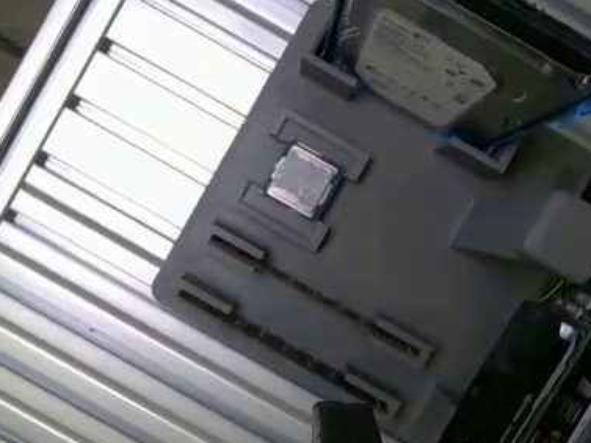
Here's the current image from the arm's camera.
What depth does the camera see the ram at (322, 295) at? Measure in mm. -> I'd estimate 368 millimeters.
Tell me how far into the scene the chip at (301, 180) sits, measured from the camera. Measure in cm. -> Maybe 35.6 centimeters.
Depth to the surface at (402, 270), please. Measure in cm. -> Estimated at 36.8 centimeters.
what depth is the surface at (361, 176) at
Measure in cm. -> That's 36.8 centimeters.
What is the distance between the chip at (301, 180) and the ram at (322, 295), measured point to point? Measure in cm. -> 6.9 centimeters or so.
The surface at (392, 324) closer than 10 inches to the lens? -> No.
